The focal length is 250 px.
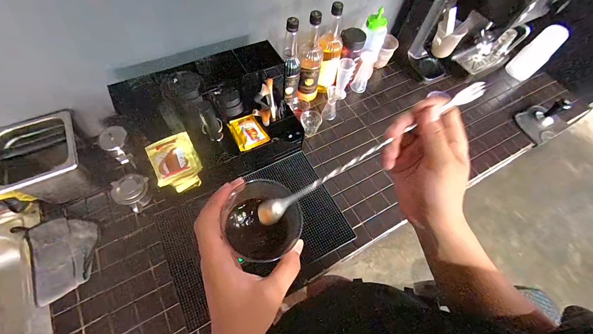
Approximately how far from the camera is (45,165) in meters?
0.616

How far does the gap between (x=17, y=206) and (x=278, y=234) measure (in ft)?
2.415

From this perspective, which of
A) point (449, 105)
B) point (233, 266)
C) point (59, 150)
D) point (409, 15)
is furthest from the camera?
point (409, 15)

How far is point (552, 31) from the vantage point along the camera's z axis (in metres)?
0.885

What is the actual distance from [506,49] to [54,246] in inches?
60.37

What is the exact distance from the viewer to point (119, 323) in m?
0.549

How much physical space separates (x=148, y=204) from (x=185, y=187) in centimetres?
12.7

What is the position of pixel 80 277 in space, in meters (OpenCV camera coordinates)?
(-0.485, 0.247, 0.569)

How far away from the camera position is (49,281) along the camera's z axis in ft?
1.822

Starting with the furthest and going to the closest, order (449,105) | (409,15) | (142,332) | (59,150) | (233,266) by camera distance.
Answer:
(409,15), (59,150), (142,332), (449,105), (233,266)

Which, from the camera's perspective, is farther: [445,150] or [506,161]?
[506,161]

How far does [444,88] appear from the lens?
3.125 feet

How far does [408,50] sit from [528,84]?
523 mm

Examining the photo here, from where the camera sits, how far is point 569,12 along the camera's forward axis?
82.0 centimetres

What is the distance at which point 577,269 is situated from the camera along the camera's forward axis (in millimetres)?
1586

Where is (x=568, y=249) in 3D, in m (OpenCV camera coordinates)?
(1.713, 0.518, 1.601)

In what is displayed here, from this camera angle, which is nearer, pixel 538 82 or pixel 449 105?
pixel 449 105

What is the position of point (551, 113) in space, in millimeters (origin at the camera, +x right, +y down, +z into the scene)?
(855, -177, 851)

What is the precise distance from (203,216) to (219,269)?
0.165 feet

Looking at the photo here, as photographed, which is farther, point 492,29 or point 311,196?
point 492,29

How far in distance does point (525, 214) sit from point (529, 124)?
1.053m

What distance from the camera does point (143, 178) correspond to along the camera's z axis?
64.4cm

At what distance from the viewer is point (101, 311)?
55.6 cm
